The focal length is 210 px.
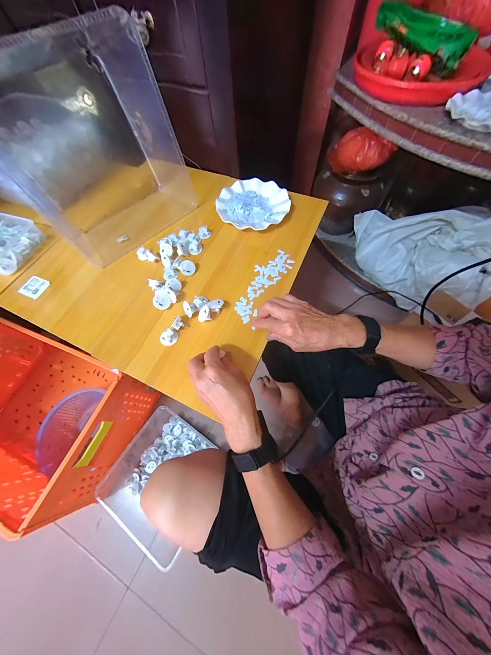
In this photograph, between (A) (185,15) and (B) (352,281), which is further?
(B) (352,281)

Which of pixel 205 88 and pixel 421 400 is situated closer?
pixel 421 400

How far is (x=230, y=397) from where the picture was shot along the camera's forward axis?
0.918 feet

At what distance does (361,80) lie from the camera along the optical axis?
602 millimetres

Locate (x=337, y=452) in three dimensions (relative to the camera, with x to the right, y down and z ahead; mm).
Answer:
(173, 235, 390)

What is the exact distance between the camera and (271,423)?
0.80 metres

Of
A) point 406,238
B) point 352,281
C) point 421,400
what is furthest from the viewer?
point 352,281

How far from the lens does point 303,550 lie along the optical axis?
230 mm

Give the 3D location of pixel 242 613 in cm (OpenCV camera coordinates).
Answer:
(-0.8, 91.1, 66.4)

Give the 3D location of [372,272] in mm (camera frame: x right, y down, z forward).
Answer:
(548, -239, 895)

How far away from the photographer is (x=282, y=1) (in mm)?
729

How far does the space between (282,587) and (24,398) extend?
1.14m

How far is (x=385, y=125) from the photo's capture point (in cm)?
61.2

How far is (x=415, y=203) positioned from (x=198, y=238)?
3.826ft

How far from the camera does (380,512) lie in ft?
0.87

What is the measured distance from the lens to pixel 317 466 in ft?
1.36

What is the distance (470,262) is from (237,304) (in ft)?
2.88

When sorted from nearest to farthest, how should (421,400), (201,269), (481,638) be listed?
(481,638) → (421,400) → (201,269)

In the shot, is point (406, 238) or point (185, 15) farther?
point (406, 238)

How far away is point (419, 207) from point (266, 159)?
805mm

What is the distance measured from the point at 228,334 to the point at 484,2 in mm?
1044

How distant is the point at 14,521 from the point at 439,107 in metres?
1.47

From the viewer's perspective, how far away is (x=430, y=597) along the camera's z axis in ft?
0.57
